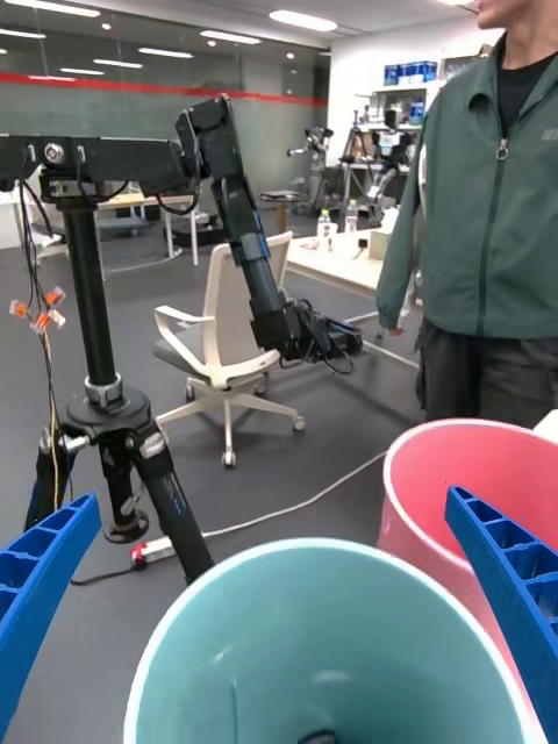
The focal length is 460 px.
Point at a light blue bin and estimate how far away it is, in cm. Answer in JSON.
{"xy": [291, 642], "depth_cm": 27.5}
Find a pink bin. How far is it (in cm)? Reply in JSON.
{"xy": [522, 477], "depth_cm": 36.1}
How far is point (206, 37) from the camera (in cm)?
628.0
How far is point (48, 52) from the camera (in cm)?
556.1
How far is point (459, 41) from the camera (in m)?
5.952
